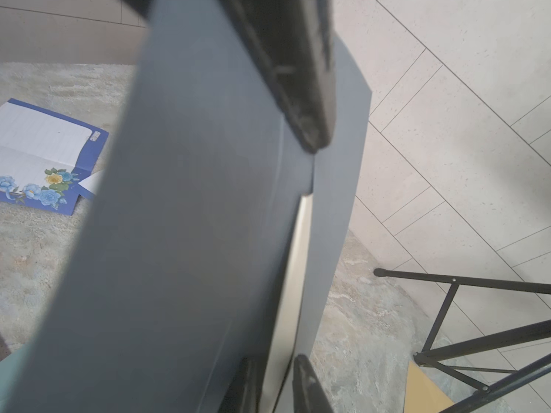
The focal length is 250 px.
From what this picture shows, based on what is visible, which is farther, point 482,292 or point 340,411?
point 482,292

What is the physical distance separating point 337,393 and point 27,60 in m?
0.746

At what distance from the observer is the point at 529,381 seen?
29.5cm

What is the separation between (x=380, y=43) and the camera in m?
0.459

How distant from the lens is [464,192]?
460mm

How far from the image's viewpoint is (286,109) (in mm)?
65

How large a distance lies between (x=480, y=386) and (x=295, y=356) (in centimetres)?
39.3

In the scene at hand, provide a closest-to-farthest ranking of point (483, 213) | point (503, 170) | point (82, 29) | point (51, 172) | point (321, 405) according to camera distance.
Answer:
point (321, 405), point (51, 172), point (503, 170), point (483, 213), point (82, 29)

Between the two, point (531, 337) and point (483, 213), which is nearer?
point (531, 337)

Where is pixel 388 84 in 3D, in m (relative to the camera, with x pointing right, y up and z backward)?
(0.206, 0.206, -0.472)

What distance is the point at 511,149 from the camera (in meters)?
0.408

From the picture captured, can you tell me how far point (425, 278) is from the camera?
46.8cm

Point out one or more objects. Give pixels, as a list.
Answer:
- paper (295, 258)

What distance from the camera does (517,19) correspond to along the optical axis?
36.4 cm

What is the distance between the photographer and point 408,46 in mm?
438

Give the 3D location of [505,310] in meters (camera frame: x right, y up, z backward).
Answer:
(0.454, -0.191, -0.483)

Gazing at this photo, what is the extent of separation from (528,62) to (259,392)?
1.725ft

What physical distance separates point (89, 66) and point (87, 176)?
0.260 meters
